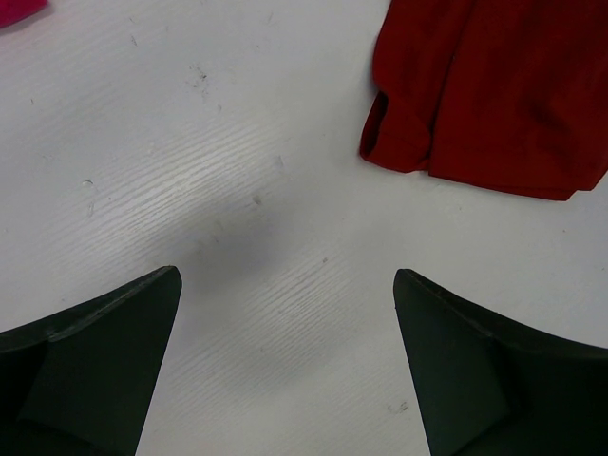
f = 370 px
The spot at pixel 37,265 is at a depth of 8.6 inches.
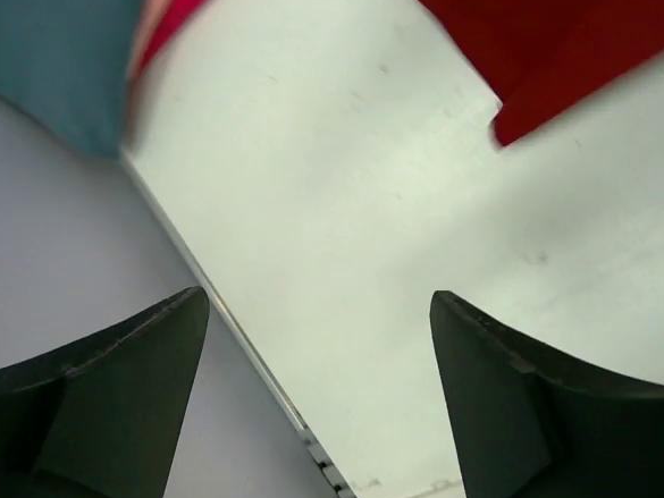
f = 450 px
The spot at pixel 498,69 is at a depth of 12.3 inches.
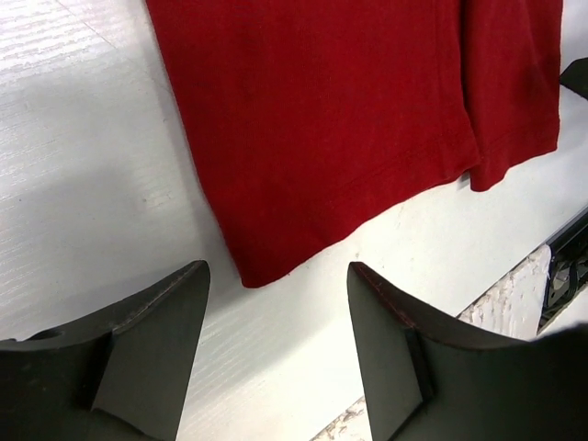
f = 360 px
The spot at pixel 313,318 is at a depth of 7.6 inches.
